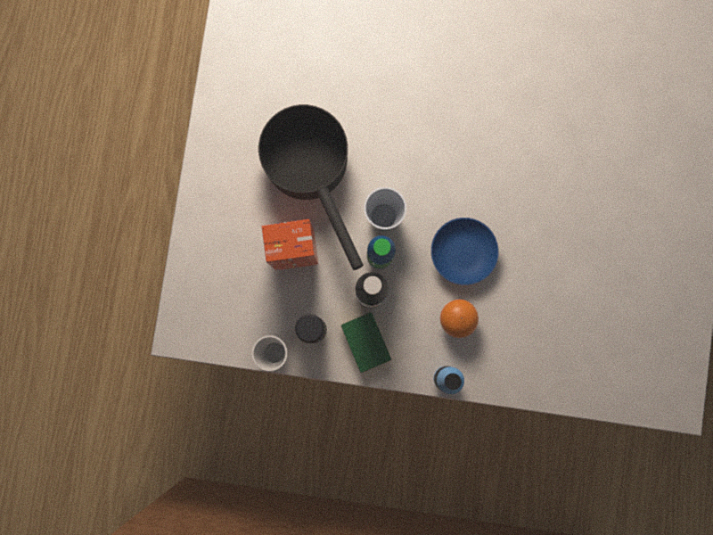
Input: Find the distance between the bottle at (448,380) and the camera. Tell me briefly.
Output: 5 feet from the camera.
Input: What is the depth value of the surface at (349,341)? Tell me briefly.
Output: Approximately 5 feet.
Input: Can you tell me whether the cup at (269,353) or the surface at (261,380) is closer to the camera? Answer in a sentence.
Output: The cup at (269,353) is in front.
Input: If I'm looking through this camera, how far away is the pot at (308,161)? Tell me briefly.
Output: Roughly 6 feet from the viewpoint.
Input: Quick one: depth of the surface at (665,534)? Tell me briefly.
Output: About 7 feet from the camera.
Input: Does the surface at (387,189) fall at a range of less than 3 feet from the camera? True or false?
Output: false
